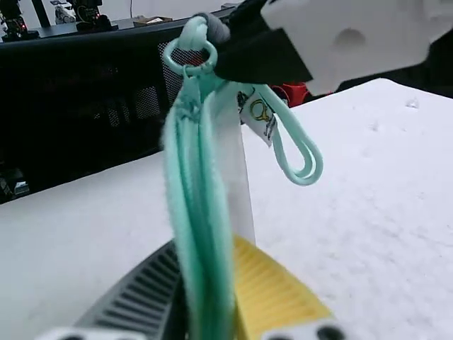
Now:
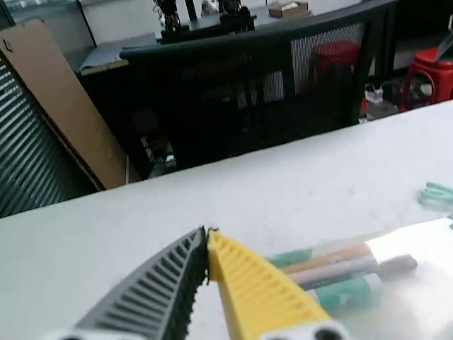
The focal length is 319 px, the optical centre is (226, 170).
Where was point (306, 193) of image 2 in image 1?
hidden
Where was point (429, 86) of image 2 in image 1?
[284, 99]
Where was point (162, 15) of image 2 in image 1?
[3, 20]
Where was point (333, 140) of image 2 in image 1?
hidden
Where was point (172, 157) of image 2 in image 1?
[23, 183]
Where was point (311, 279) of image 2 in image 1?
hidden
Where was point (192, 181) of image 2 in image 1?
[42, 203]
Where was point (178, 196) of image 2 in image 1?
[22, 223]
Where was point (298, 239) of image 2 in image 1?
hidden
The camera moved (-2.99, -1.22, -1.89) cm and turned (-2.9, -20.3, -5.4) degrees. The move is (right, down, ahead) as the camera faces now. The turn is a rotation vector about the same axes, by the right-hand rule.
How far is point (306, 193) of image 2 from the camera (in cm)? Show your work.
Same point in image 1: hidden, so can't triangulate
Depth ≈ 43.3 cm
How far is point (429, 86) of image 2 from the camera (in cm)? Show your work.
Same point in image 1: (284, 99)
Lens distortion: small
Corrected for the turn = (284, 99) rotated by (2.9, 20.3, 5.4) degrees = (425, 82)
Shift in x = 425 − 429 = -4 px, too small to triangulate
Depth ≈ 154.3 cm
